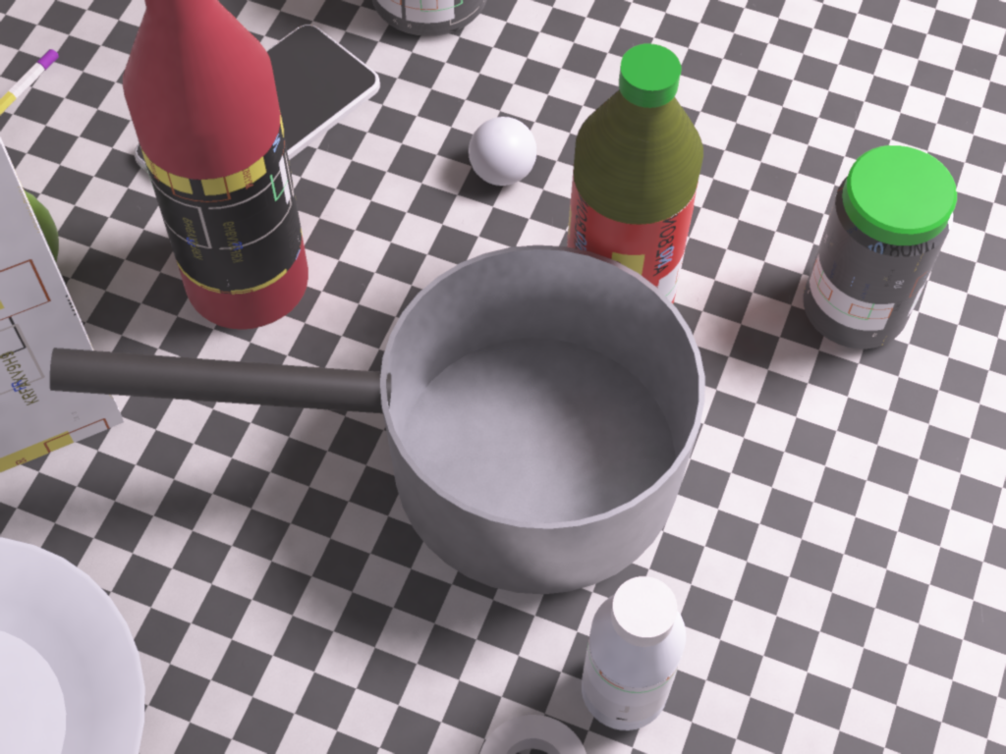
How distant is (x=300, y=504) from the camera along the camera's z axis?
2.847 ft

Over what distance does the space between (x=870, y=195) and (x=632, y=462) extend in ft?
0.655

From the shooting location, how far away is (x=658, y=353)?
0.864 meters

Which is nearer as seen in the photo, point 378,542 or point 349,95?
point 378,542

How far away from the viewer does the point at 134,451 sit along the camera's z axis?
88.3cm

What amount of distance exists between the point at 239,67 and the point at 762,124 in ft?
1.284

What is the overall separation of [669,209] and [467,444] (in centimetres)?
18.4

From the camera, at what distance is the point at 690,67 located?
102.9 cm

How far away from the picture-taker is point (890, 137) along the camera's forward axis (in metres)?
1.001

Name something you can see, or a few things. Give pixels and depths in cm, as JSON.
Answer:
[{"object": "ball", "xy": [502, 151], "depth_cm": 94.4}, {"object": "jar", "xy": [879, 245], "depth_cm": 82.9}]

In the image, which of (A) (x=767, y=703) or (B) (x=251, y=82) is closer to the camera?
(B) (x=251, y=82)

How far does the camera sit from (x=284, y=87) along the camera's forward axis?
39.60 inches

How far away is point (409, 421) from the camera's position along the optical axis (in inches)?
35.03

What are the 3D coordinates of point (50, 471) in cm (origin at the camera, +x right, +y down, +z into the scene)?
(-25.9, 5.4, 87.6)

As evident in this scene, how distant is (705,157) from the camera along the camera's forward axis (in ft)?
3.253

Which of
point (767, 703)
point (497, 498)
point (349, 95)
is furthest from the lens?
point (349, 95)

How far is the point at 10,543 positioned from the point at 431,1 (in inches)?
17.26

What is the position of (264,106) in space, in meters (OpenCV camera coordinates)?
(-0.121, -0.138, 0.778)
